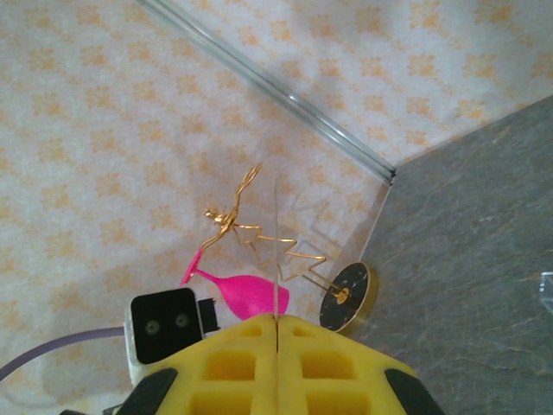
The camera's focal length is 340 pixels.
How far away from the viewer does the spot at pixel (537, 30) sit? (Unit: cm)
Roughly 46 centimetres
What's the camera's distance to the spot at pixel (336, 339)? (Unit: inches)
Roughly 3 inches
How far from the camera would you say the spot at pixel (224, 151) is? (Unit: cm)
Roughly 77 centimetres
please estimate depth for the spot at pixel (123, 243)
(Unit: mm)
Roughly 664 millimetres
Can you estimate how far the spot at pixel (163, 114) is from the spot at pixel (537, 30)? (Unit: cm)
Roughly 67 centimetres
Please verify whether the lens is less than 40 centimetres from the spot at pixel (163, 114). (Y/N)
N
